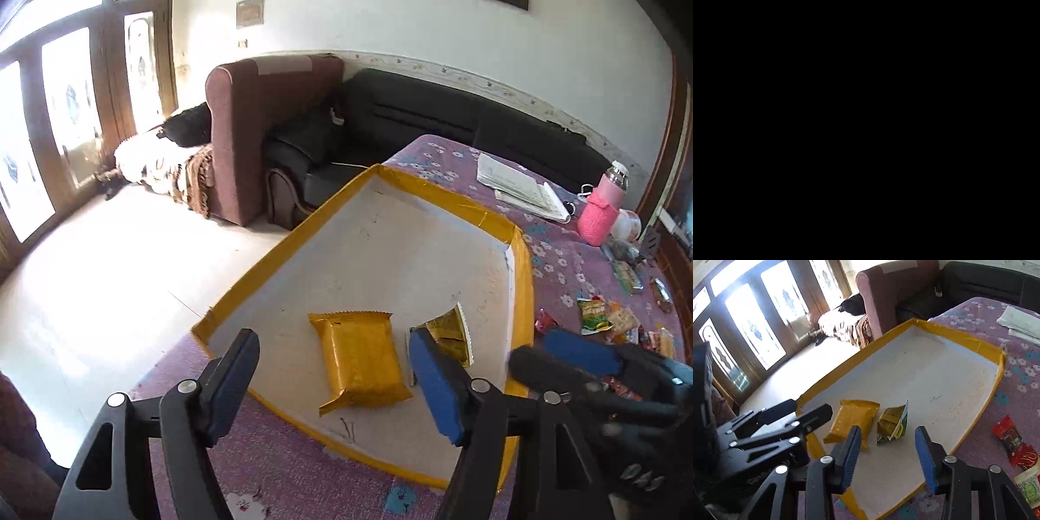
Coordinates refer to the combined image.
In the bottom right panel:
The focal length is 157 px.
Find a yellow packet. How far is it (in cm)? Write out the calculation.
Position in the image: (852, 420)
Edge pixels: (835, 419), (871, 428)
Apparent span = sqrt((871 - 835)**2 + (428 - 419)**2) = 37 px
Physical span ~ 5.1 cm
Distance = focal length * physical span / apparent span = 157 * 5.1 / 37 = 21.6 cm
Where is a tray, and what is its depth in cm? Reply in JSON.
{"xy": [979, 346], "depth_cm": 24.4}
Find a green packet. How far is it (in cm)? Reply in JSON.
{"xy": [892, 424], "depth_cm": 17.1}
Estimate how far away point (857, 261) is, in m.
2.10
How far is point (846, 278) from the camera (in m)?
2.52
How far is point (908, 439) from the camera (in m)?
0.20
